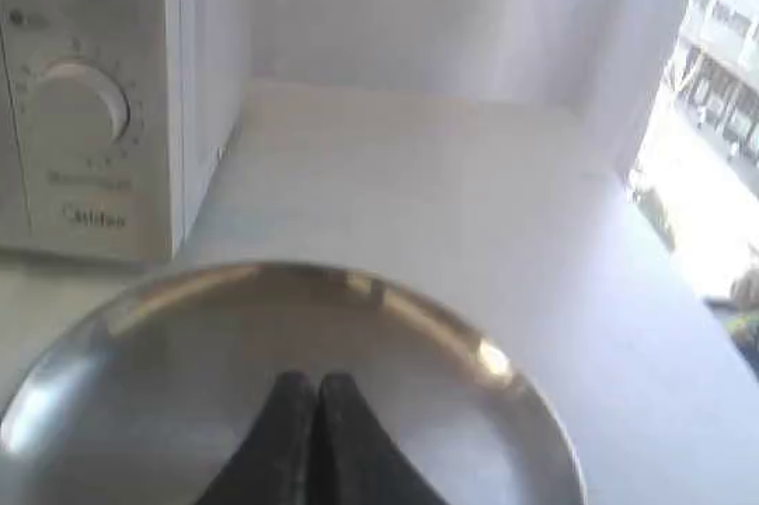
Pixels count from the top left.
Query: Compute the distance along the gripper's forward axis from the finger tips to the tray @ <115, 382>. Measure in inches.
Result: 8 inches
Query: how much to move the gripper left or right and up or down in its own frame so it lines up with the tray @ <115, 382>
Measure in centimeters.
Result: Left by 9 centimeters, down by 11 centimeters
